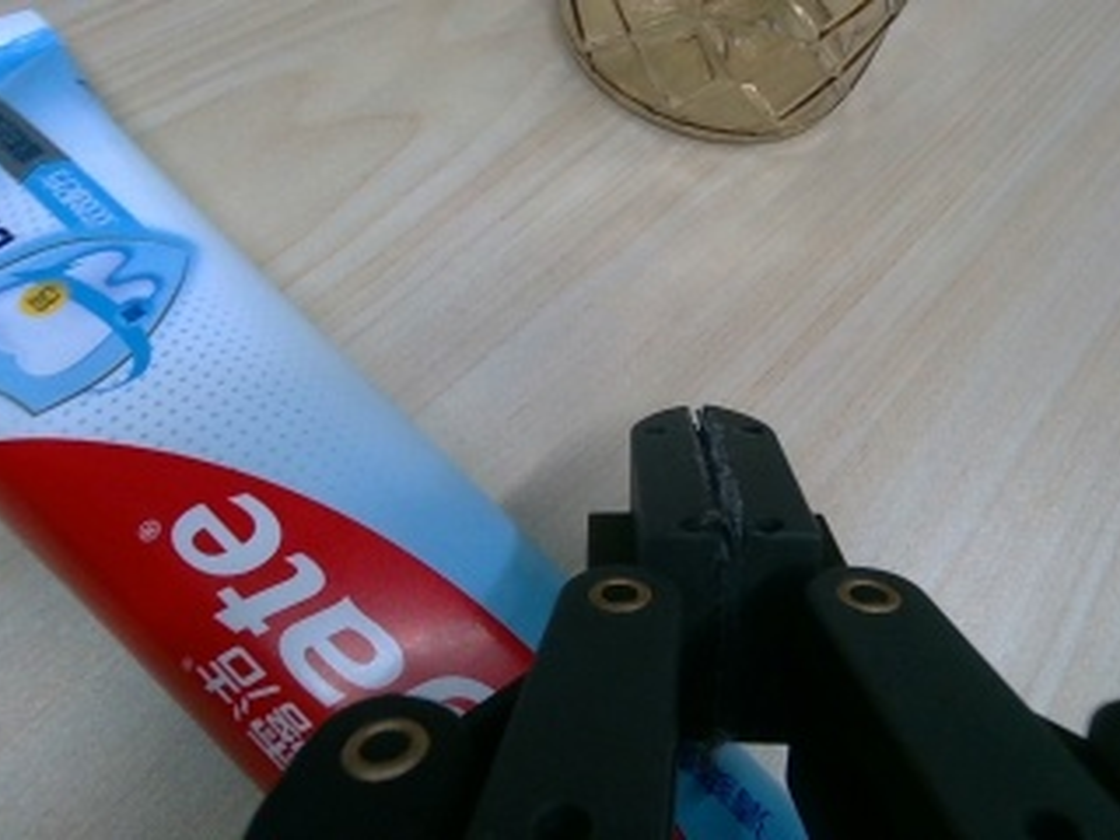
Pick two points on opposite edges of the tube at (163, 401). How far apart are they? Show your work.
True size ≈ 4.2 cm
Endpoints: (23, 533), (278, 294)
Size in the image = √((278 - 23)² + (533 - 294)²) = 349 px
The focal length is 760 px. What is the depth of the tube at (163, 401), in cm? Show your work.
Distance from the camera = focal length × true size / size in the image = 760 × 4.2 / 349 = 9.1 cm
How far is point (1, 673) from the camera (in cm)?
9.8
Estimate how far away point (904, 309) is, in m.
0.15
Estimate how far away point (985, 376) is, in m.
0.15
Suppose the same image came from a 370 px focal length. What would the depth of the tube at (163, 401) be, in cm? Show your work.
Distance from the camera = focal length × true size / size in the image = 370 × 4.2 / 349 = 4.5 cm
